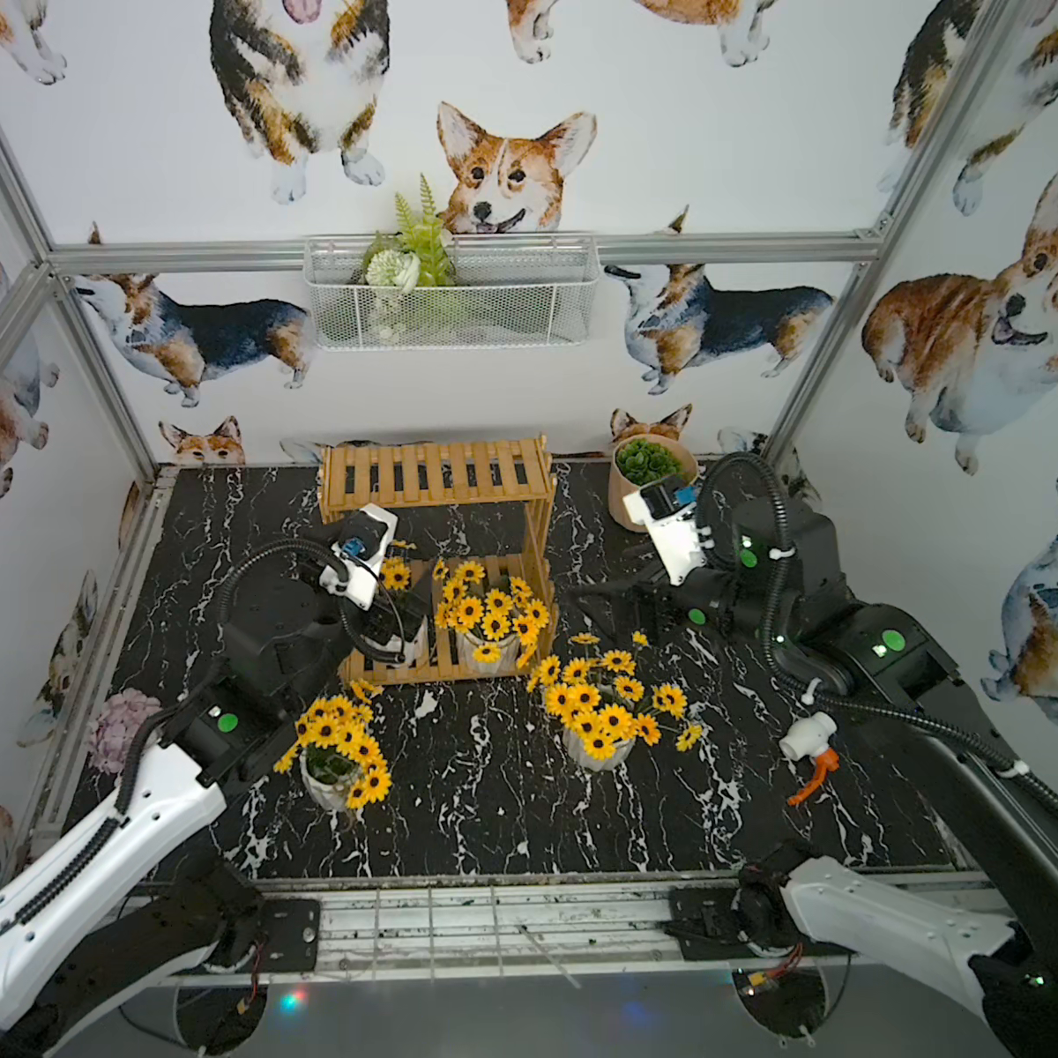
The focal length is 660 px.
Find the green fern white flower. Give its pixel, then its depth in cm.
(418, 254), 83.5 cm
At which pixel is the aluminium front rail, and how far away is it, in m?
(608, 927), 0.767 m
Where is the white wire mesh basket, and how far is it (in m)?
(529, 289), 0.860 m
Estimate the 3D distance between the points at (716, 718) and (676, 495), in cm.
49.5
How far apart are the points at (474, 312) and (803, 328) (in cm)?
58.6
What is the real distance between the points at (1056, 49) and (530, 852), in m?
1.075
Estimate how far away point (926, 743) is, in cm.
43.5
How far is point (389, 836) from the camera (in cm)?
82.7
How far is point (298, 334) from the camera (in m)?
1.060
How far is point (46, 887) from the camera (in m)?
0.432
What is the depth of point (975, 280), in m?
0.823
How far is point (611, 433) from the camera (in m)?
1.242
